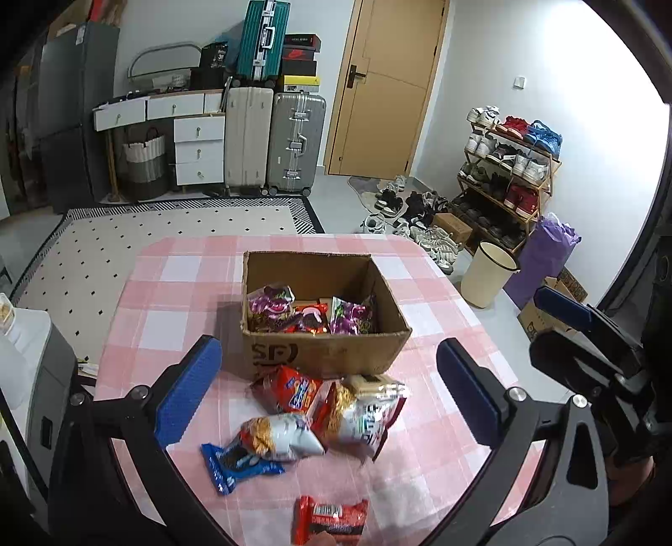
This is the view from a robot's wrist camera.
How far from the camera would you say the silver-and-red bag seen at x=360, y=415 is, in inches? Looks like 10.7 inches.
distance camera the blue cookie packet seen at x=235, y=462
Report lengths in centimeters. Its depth is about 21.9 centimeters.
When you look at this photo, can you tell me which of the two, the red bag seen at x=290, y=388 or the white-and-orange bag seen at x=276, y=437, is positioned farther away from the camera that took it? I think the red bag.
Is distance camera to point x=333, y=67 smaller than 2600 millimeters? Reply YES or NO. YES.
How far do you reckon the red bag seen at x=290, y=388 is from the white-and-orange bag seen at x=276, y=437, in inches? I'd say 2.9 inches.
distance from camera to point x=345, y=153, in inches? Roughly 95.9 inches.
